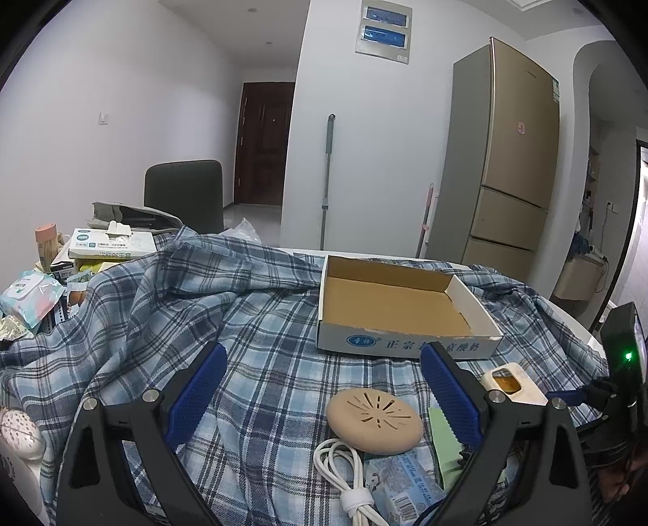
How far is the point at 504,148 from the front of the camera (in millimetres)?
807

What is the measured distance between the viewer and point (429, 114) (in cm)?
117.3

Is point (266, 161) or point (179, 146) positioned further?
point (266, 161)

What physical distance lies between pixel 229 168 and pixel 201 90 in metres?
1.54

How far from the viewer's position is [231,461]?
0.431ft

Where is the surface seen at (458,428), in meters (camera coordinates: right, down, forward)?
(0.047, 0.055, 0.065)

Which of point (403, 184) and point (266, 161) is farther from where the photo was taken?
point (266, 161)

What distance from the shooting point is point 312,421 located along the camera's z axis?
186mm

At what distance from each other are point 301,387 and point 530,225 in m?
1.38

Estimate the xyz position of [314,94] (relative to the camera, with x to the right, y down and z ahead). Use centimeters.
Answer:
(-5.5, -101.3, 114.9)

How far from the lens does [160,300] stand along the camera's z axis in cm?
26.4

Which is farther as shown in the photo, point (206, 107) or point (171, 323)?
point (206, 107)

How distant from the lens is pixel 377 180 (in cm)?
137.1

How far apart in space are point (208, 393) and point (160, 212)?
0.48 m

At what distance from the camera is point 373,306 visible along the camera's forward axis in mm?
361

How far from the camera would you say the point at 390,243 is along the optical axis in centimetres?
153.5

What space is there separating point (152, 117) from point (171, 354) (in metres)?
2.27

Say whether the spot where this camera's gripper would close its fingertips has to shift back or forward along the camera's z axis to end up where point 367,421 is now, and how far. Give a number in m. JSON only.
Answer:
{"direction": "forward", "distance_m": 0.026}

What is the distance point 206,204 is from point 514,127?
1.45m

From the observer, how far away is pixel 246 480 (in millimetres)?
123

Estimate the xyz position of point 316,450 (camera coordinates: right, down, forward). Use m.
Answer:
(-0.006, 0.136, 0.155)

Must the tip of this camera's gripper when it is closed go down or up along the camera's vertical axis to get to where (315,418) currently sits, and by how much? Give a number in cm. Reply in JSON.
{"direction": "down", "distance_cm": 9.1}

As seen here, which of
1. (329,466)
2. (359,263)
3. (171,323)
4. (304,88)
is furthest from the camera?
(304,88)

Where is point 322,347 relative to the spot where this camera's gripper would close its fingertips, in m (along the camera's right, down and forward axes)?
(-0.001, 0.046, 0.132)

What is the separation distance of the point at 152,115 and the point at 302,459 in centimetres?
240.7

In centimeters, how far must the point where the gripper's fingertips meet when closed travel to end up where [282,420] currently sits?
11.2

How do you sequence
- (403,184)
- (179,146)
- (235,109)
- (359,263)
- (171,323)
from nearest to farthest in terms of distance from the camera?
(171,323) < (359,263) < (403,184) < (179,146) < (235,109)
